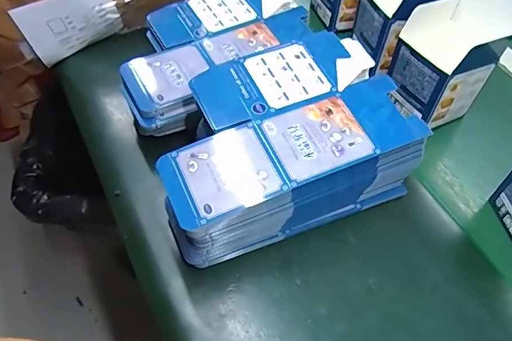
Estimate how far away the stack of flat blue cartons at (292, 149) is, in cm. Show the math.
Edge pixels: (168, 220), (426, 124)
Real size ≈ 28.4 cm
Size in the image = √((426 − 168)² + (220 − 124)²) = 275 px
Focal length ≈ 430 px
Distance = focal length × real size ÷ size in the image = 430 × 28.4 ÷ 275 = 44.4 cm
